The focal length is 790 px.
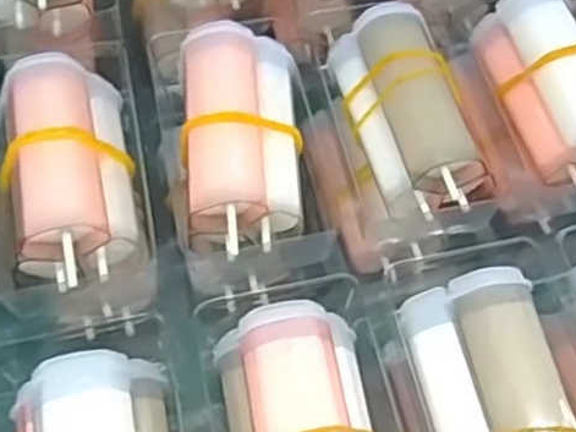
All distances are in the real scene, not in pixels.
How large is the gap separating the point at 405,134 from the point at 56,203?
3.94 inches

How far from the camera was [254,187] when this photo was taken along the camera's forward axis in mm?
224

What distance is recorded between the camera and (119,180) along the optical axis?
0.238 m

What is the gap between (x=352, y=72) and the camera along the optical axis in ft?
0.840

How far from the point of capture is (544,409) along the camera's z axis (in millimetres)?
188

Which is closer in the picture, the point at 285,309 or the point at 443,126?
the point at 285,309

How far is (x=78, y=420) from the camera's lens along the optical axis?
19.0 cm

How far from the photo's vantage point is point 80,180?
0.223 metres

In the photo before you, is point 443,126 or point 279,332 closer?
point 279,332

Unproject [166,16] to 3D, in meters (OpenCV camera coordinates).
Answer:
(-0.045, -0.075, 0.300)

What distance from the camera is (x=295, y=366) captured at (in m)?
0.195

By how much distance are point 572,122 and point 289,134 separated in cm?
8.8

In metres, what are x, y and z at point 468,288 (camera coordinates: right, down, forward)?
(0.048, 0.019, 0.204)

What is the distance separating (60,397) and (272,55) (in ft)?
0.394

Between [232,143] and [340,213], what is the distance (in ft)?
0.204

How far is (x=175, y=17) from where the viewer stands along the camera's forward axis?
11.83 inches

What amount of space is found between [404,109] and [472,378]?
8.3 cm

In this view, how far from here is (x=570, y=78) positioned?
0.240 m

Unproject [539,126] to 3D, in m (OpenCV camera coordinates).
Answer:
(0.081, -0.029, 0.247)

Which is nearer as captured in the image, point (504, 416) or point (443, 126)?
point (504, 416)
